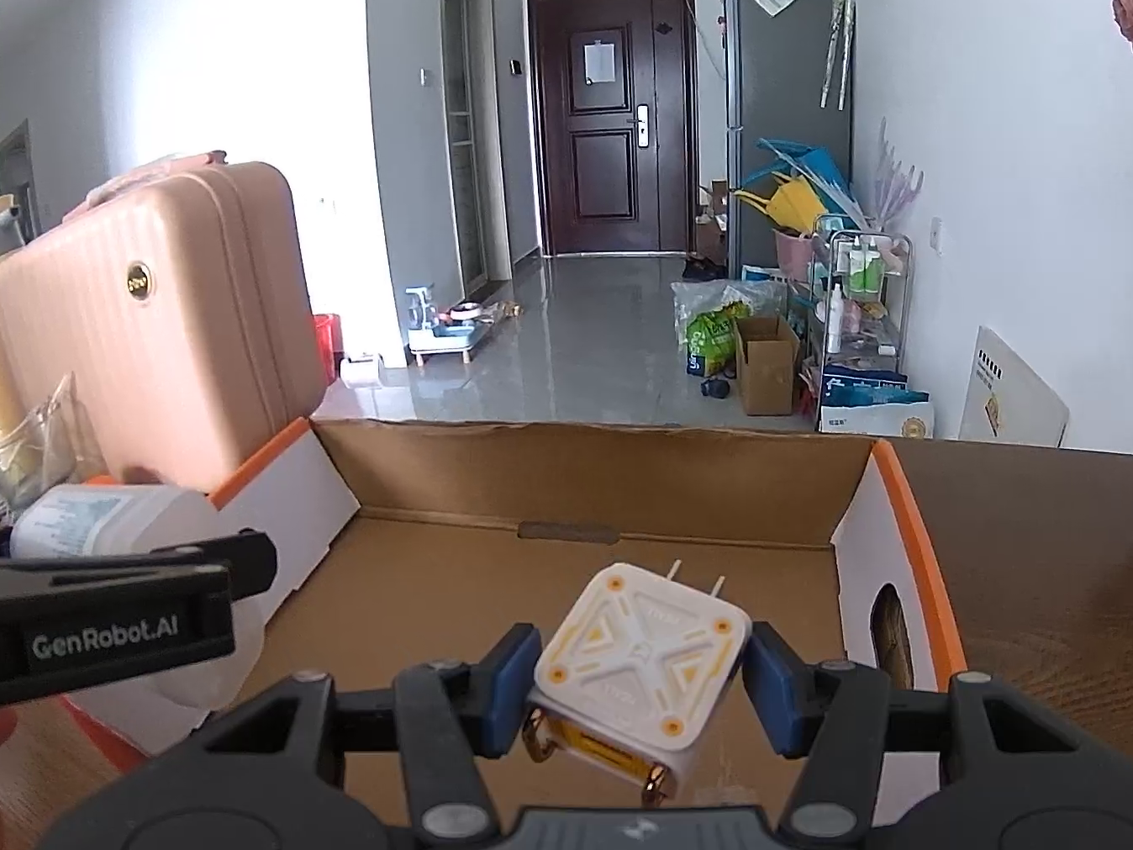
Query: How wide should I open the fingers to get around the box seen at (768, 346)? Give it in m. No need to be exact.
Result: 0.2 meters.
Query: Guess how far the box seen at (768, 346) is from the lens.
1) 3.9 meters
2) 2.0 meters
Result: 2) 2.0 meters
